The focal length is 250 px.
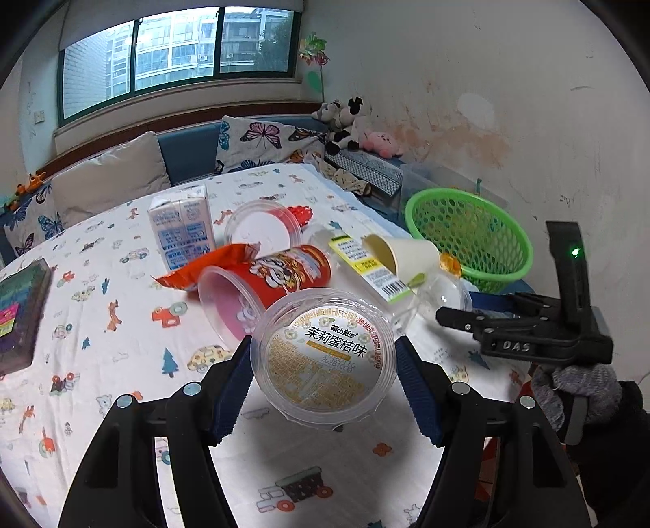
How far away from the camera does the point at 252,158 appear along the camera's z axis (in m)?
1.079

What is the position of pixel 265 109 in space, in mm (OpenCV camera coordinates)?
(-382, -1081, 1325)

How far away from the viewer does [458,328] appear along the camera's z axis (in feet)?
0.637

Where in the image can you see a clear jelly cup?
(325, 355)

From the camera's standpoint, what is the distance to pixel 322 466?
14.8cm

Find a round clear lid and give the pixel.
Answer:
(264, 229)

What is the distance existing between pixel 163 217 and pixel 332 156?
129.5 cm

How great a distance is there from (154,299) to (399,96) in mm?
1405

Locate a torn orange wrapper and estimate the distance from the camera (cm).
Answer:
(199,268), 19.0 cm

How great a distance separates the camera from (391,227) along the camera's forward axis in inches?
15.96

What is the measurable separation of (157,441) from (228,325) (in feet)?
0.444

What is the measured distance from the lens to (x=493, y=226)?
460 millimetres

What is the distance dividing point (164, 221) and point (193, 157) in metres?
1.073

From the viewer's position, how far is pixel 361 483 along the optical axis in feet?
0.455

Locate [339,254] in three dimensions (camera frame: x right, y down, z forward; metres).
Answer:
(0.015, -0.022, 0.253)

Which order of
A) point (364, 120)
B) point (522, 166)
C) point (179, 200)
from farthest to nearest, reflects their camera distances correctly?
point (364, 120), point (522, 166), point (179, 200)

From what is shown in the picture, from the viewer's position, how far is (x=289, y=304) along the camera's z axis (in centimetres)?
12.6

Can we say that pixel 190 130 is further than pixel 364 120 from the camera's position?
No

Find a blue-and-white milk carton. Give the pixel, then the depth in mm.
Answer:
(180, 229), 221 mm

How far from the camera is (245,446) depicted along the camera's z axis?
153 millimetres

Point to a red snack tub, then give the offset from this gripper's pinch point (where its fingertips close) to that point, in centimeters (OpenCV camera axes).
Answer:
(260,284), offset (-4.7, -2.9, 5.0)

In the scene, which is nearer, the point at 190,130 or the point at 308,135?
the point at 190,130
